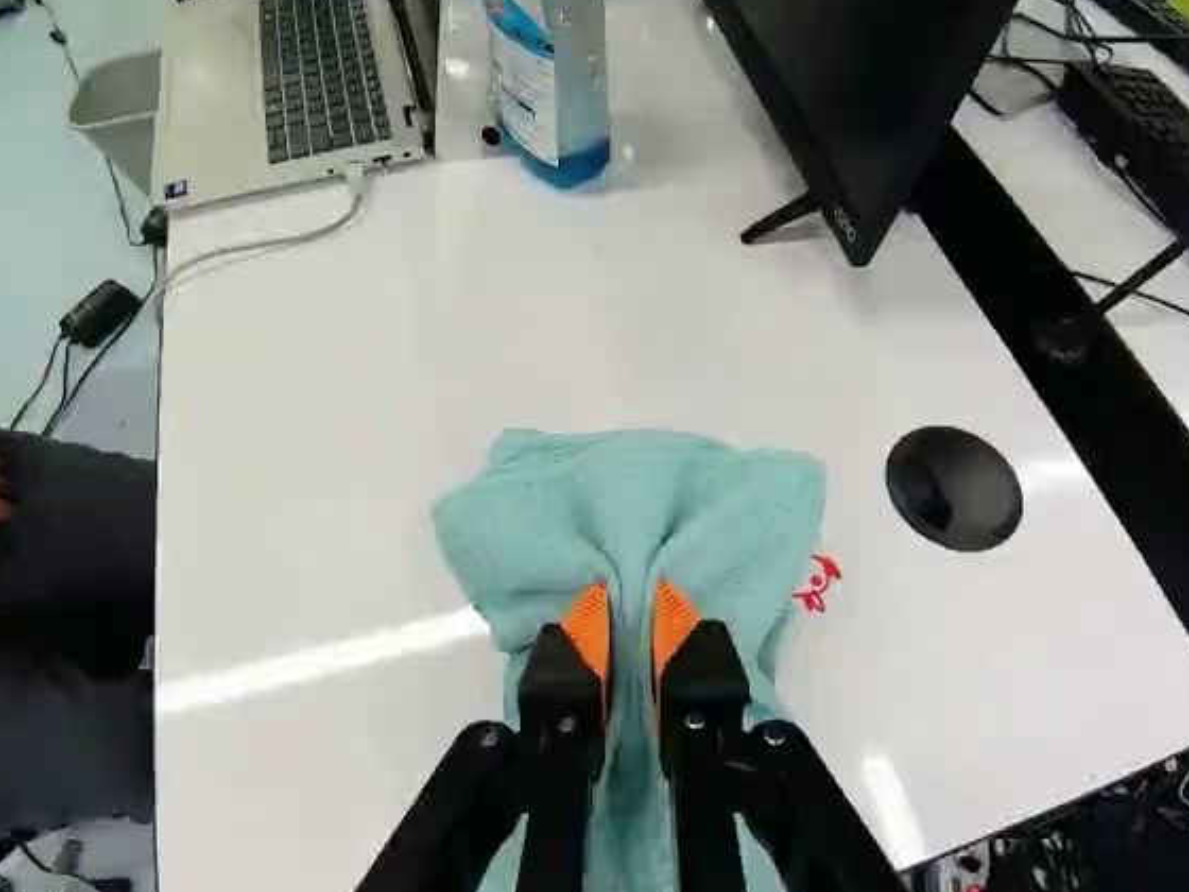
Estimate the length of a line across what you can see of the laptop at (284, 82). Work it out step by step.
Actual size ≈ 21.9 cm
Edges: (161, 108), (404, 57)
Apparent size = √((404 − 161)² + (108 − 57)²) = 248 px
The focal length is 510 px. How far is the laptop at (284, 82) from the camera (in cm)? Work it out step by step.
Distance from the camera = focal length × actual size ÷ apparent size = 510 × 21.9 ÷ 248 = 45.0 cm
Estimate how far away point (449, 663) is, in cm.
28.7
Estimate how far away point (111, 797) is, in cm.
47.4
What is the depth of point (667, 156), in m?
0.440
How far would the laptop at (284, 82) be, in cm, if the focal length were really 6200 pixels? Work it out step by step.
Distance from the camera = focal length × actual size ÷ apparent size = 6200 × 21.9 ÷ 248 = 547.5 cm
